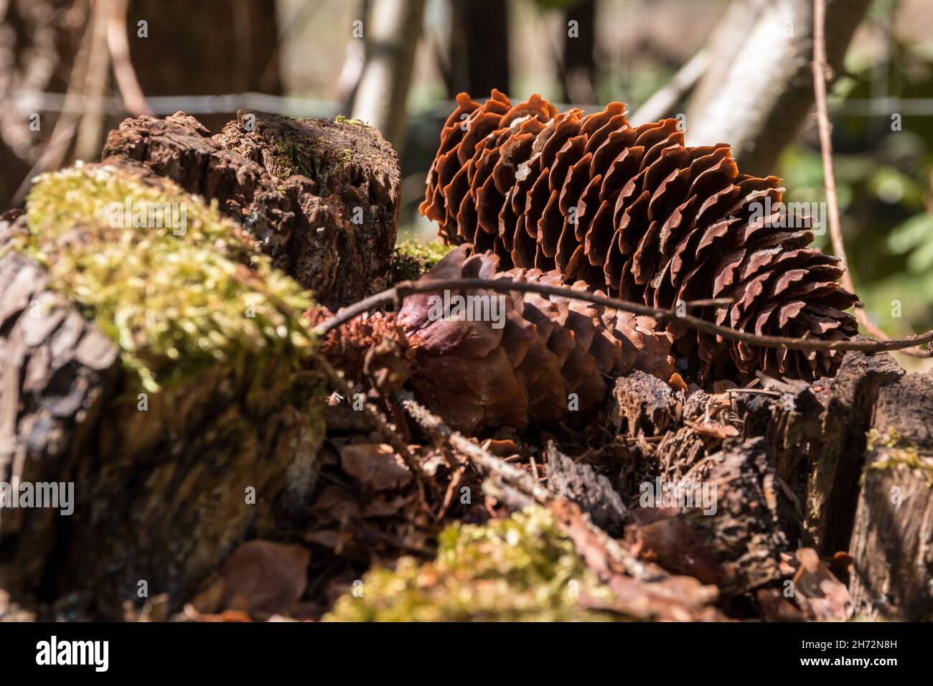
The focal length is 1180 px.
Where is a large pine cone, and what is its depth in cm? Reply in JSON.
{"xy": [641, 225], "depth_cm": 31.2}
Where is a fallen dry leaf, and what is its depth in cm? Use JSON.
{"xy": [265, 577], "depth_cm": 23.2}
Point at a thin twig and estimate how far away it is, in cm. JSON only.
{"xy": [512, 477], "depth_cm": 24.5}
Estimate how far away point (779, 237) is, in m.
0.301
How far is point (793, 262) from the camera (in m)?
0.299
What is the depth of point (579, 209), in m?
0.313
